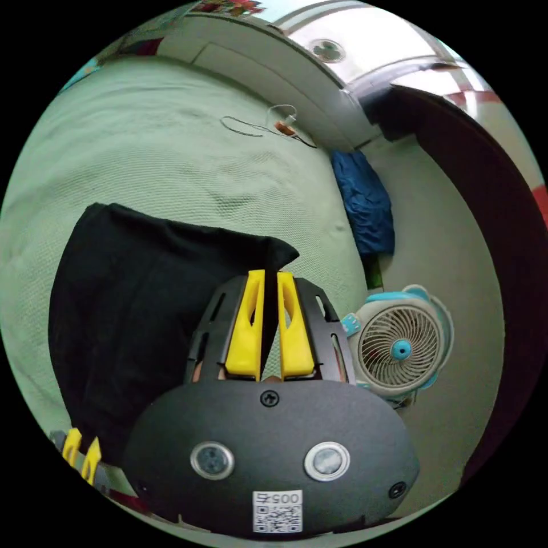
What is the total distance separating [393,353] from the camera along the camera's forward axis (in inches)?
11.47

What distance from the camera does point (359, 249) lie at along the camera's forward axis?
0.667m

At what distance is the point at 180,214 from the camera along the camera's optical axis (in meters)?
0.209

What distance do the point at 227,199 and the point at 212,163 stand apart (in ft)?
0.342

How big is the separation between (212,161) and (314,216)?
33.3cm

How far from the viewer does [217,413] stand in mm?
39

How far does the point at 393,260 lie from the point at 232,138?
832mm

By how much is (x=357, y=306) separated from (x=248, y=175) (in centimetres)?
52.6

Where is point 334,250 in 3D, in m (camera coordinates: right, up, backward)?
(0.191, 0.090, -0.498)

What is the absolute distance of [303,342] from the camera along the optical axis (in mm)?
71

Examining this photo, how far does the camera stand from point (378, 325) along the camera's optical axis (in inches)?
13.33

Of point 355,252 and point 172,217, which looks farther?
point 355,252

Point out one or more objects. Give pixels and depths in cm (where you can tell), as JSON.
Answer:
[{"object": "black t-shirt", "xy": [142, 297]}, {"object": "blue cloth", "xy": [365, 205], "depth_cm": 64.7}, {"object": "small white-and-blue fan", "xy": [399, 342], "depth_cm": 28.9}]

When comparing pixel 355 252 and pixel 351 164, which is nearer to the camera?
pixel 355 252

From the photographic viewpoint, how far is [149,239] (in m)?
0.175

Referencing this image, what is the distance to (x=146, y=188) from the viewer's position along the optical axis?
6.95 inches

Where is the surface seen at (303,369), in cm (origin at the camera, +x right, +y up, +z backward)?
(1.2, -3.9, -6.1)
